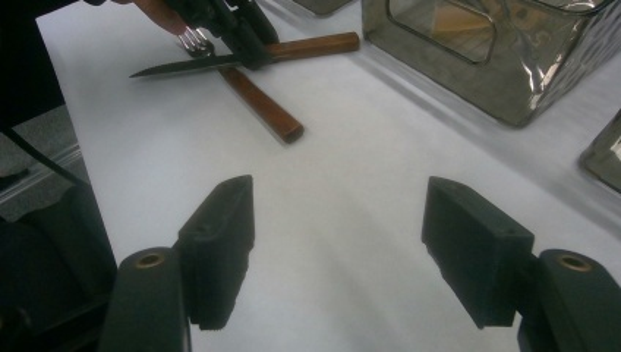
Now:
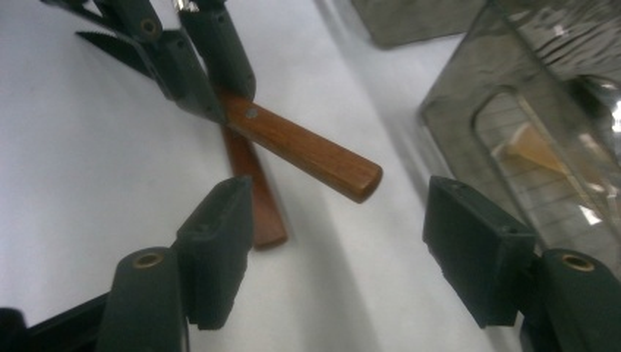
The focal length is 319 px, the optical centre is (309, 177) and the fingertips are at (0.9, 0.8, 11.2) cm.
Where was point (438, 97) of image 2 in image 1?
[372, 26]
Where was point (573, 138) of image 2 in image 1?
out of view
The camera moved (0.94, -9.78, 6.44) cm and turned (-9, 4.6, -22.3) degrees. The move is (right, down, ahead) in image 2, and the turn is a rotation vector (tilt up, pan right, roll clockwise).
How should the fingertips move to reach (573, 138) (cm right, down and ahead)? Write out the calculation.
In image 1: out of view, so can't triangulate
Estimated depth ≈ 10.7 cm
Right of the camera = (x - centre x) · depth / focal length = (573 - 309) · 10.7 / 319 = 8.9 cm
Down from the camera = (y - centre y) · depth / focal length = (138 - 177) · 10.7 / 319 = -1.3 cm
From the fingertips = (right, down, depth) - fingertips = (8.9, -1.3, 10.7) - (0.9, 0.8, 11.2) = (8.0, -2.1, -0.5) cm
Would the fingertips close on that exact spot? no
